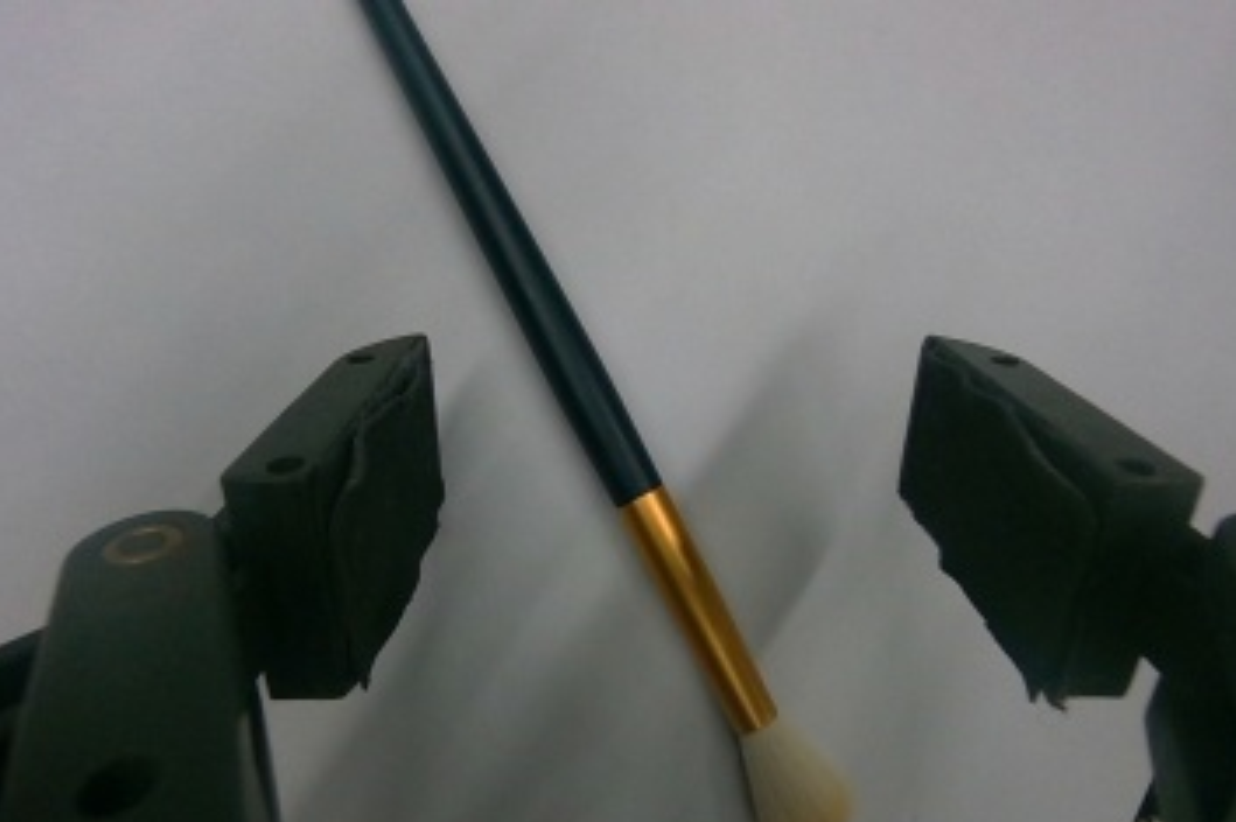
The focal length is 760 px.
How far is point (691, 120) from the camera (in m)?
0.13
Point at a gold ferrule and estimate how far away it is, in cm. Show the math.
Pixel: (653, 515)
Edge pixels: (640, 497), (760, 726)
Size in pixels = √((760 − 640)² + (726 − 497)²) = 259 px
Real size ≈ 3.7 cm
Distance from the camera = focal length × real size ÷ size in pixels = 760 × 3.7 ÷ 259 = 10.9 cm
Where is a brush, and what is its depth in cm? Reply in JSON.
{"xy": [800, 795], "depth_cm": 10.8}
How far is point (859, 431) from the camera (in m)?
0.12
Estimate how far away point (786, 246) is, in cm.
12.5
